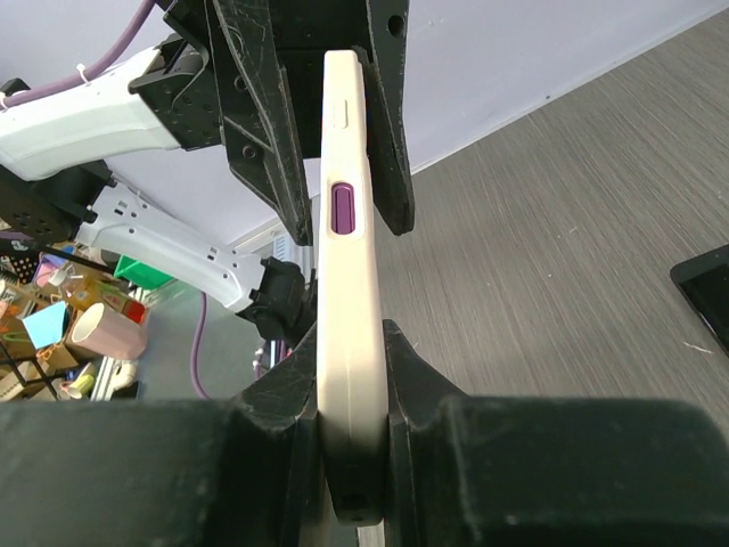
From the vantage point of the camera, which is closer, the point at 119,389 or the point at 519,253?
the point at 519,253

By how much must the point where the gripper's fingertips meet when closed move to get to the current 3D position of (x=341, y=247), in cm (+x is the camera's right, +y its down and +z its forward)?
(-0.2, -2.3, -5.6)

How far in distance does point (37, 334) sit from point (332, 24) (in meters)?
3.090

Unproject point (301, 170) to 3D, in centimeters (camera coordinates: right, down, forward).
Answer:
(-2.3, -3.6, 15.8)

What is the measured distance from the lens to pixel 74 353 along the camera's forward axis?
253.4 cm

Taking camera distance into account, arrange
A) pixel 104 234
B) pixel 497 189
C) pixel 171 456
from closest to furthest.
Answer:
1. pixel 171 456
2. pixel 104 234
3. pixel 497 189

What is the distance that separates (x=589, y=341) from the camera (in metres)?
0.456

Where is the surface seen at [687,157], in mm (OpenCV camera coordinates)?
(370, -133, 508)

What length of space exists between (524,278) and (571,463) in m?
0.532

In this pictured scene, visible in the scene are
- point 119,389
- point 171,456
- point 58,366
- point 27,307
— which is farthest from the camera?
point 27,307

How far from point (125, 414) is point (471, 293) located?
550 mm

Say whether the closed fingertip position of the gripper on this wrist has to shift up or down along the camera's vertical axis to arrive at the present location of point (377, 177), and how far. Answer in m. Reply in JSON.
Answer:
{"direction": "up", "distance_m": 0.054}

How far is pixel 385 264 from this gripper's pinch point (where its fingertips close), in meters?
0.522

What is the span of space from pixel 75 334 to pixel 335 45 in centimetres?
84.1

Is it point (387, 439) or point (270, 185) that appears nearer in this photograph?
point (387, 439)

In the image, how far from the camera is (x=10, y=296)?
273.8 cm

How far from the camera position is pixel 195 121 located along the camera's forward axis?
30.1 cm

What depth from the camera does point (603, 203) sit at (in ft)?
1.752

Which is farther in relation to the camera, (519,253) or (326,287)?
(519,253)

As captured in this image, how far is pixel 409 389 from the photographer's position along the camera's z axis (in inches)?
3.35

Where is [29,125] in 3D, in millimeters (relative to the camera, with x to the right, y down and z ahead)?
(-263, -115, 344)

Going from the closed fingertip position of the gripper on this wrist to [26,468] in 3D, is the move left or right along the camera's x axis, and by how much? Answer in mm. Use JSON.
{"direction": "left", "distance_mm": 21}

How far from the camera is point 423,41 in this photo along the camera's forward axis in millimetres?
658

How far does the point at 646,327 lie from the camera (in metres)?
0.434

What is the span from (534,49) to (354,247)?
729 mm

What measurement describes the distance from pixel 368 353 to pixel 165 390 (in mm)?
800

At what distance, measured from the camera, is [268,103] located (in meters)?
0.159
